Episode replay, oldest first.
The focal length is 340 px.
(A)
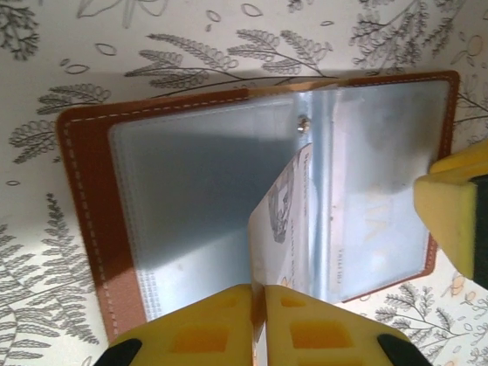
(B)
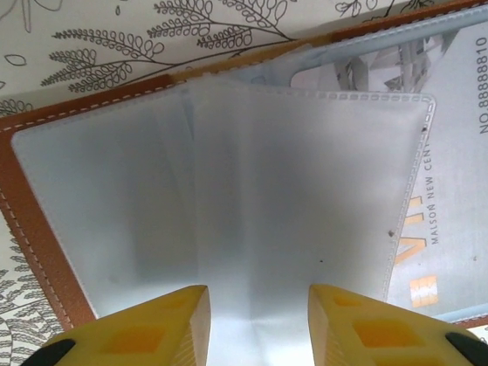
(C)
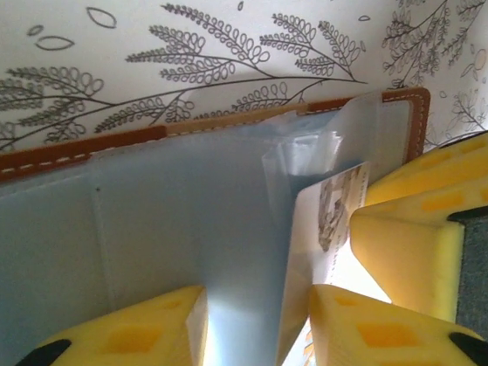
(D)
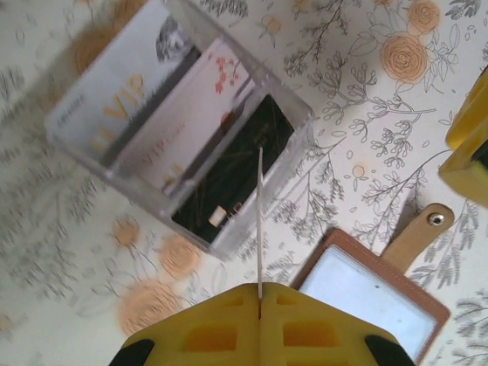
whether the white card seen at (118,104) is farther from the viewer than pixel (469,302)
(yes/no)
No
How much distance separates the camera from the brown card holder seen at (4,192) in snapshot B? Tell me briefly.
About 10.7 cm.
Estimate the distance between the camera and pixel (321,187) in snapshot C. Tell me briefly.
That's 9.2 cm.
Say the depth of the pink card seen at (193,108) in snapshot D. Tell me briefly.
Depth: 18.6 cm.
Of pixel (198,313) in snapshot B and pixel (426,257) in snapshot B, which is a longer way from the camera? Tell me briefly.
Pixel (426,257) in snapshot B lies farther out.
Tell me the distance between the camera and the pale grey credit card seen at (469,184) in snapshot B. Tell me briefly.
Its depth is about 10.0 cm.
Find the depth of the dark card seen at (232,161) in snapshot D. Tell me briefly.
About 19.7 cm from the camera.
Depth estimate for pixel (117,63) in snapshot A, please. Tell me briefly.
It's 10.3 cm away.
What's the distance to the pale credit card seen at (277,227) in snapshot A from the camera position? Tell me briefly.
It's 10.8 cm away.
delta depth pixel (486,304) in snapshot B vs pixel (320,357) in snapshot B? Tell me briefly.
About 3.7 cm.
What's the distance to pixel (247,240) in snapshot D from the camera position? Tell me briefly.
I'd say 23.5 cm.
